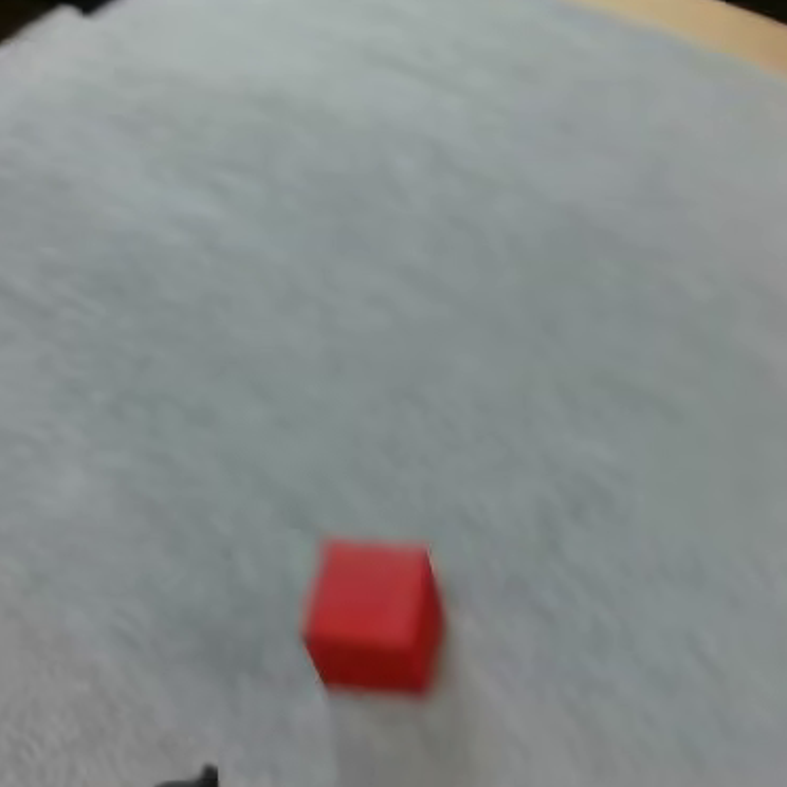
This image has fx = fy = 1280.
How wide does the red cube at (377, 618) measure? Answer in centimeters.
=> 5.0cm
